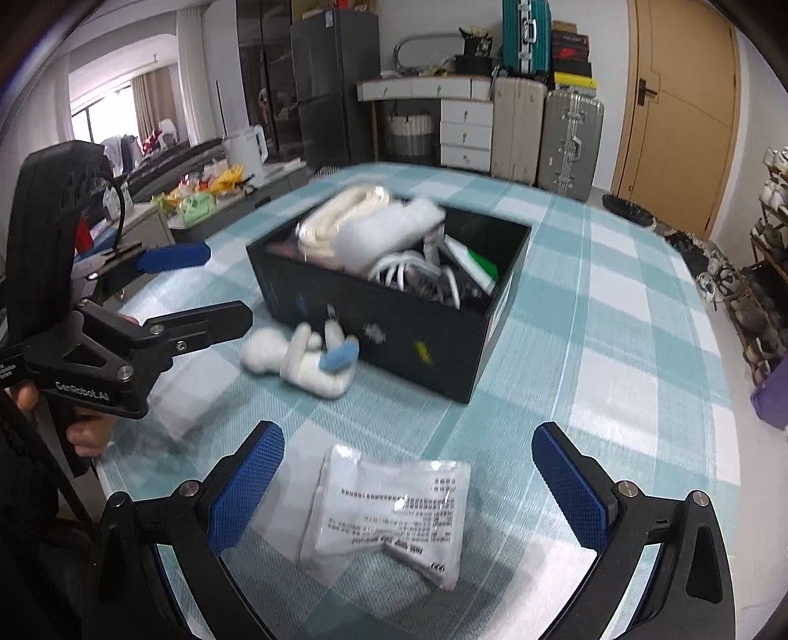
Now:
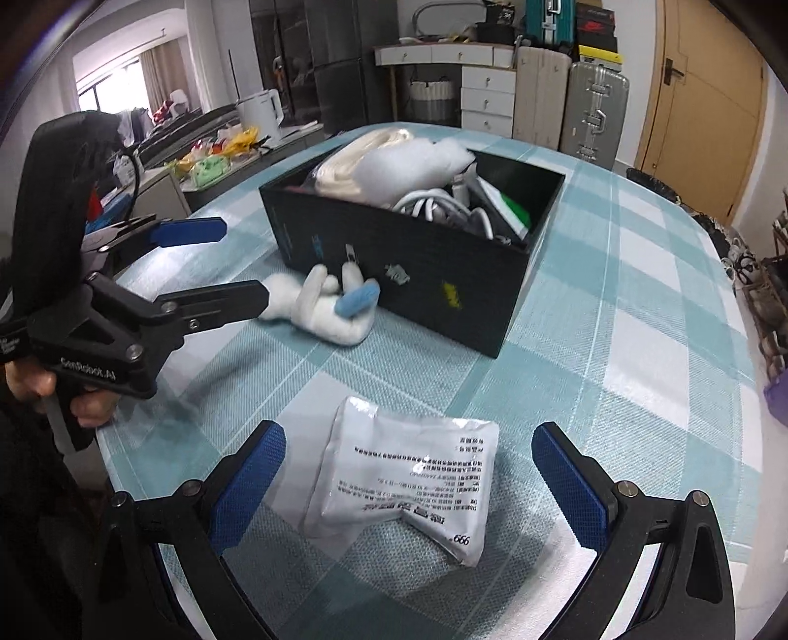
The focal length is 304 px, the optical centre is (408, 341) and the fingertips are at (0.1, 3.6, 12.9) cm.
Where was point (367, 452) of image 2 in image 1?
[353, 493]
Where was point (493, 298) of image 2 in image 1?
[460, 353]
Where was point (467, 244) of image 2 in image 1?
[434, 310]
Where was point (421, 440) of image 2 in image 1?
[400, 481]
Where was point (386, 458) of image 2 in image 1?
[369, 498]
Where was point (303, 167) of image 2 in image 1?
[286, 226]
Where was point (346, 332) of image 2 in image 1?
[330, 386]
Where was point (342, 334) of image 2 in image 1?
[326, 387]
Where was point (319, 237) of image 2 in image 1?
[302, 295]
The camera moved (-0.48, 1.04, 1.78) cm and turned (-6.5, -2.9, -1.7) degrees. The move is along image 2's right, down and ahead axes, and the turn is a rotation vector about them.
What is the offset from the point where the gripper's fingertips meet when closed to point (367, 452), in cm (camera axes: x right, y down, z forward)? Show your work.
In image 1: (353, 493)
Lens distortion: too large to triangulate
Depth by eye ~ 13.1 cm
Right of the camera ~ -1.9 cm
Down from the camera ~ 5.1 cm
Offset = (right, down, depth) - fingertips = (-1.9, 5.1, 13.1) - (0.1, 3.6, 12.9) = (-2.0, 1.5, 0.2) cm
Between the fingers? maybe
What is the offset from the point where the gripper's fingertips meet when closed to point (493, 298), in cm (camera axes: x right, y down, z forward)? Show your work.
In image 1: (460, 353)
Lens distortion: too large to triangulate
Depth by eye ~ 13.4 cm
Right of the camera ~ 3.9 cm
Down from the camera ~ -1.9 cm
Offset = (right, down, depth) - fingertips = (3.9, -1.9, 13.4) - (0.1, 3.6, 12.9) = (3.8, -5.5, 0.5) cm
Between the fingers? no
